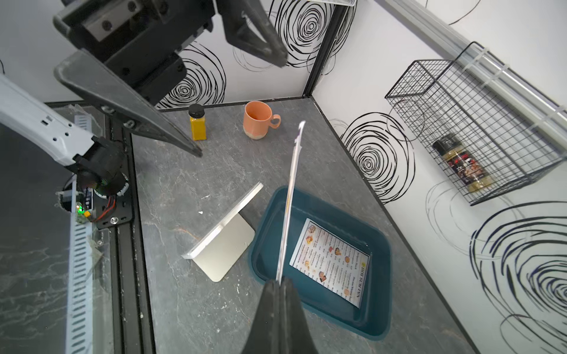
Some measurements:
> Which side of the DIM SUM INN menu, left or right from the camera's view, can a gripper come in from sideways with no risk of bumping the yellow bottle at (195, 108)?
right
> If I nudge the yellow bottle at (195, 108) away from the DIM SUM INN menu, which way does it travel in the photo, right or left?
left
